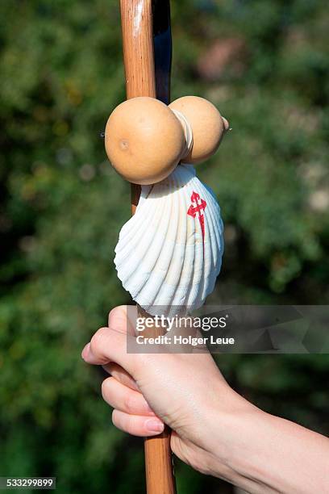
Prompt: Could you tell me how long the white scallop shell is in the real world?
(A) 1.0 inches
(B) 2.1 inches
(C) 4.3 inches
(D) 8.7 inches
Response: (C)

Prompt: For a 4 inches opening, is the tan gourd at (161, 136) narrow enough?
(A) Yes
(B) No
Response: (A)

Prompt: Let me know the depth of the white scallop shell.
(A) 45.7 inches
(B) 23.7 inches
(C) 12.3 inches
(D) 88.3 inches
Response: (B)

